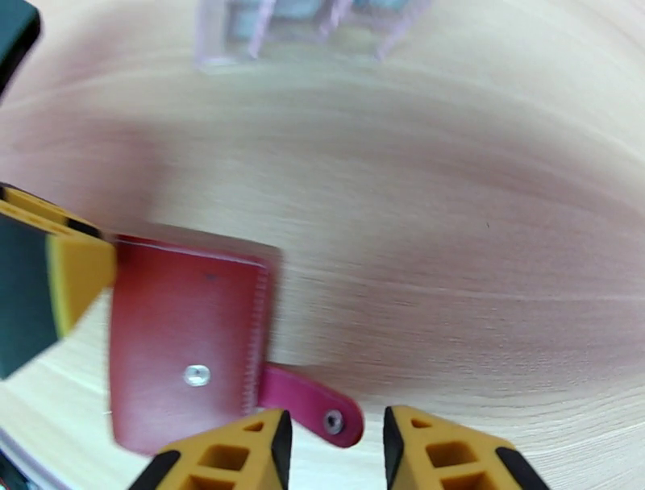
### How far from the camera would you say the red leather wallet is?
Approximately 0.126 meters

